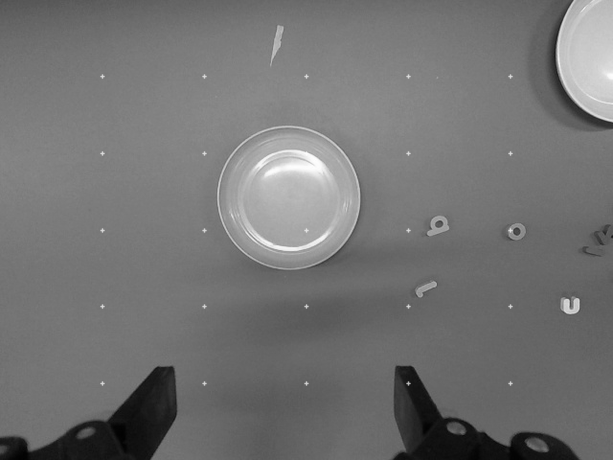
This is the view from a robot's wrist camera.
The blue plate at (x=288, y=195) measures 7.8 in across.
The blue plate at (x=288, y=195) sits 20.9 in from the camera.
